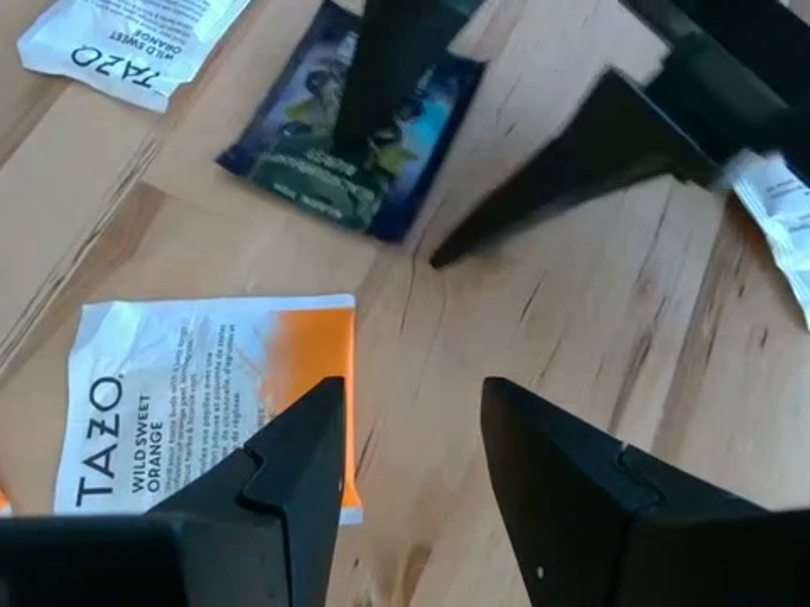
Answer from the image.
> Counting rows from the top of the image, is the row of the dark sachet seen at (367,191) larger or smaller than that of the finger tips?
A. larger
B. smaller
B.
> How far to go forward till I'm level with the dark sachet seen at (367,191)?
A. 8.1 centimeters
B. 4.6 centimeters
A.
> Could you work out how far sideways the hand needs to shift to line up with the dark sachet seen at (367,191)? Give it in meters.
Left: 0.012 meters.
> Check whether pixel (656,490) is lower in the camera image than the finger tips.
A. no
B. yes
B.
